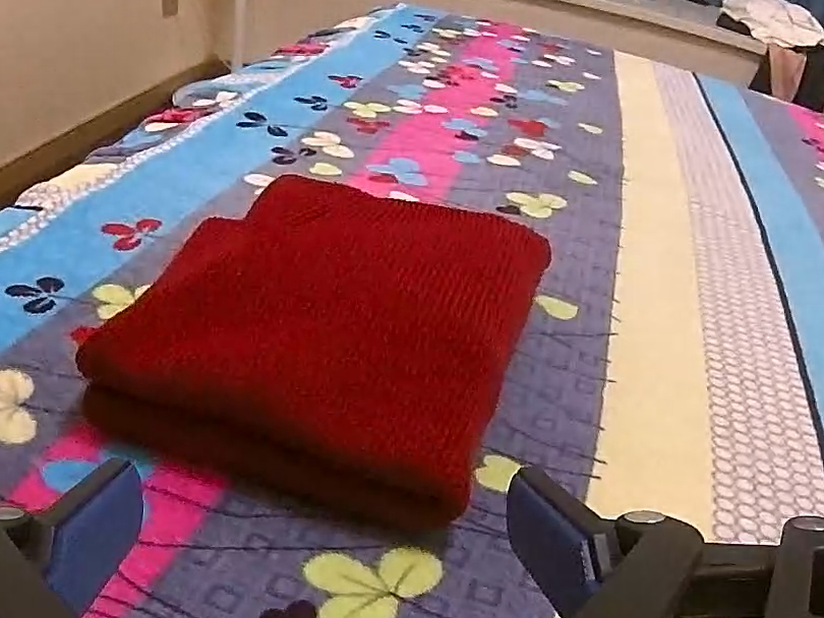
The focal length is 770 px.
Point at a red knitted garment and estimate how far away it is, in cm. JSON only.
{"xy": [324, 345], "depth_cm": 47.4}
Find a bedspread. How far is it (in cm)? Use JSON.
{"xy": [776, 321], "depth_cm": 68.9}
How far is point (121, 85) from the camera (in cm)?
213.6
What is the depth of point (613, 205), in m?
0.890
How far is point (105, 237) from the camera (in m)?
0.696
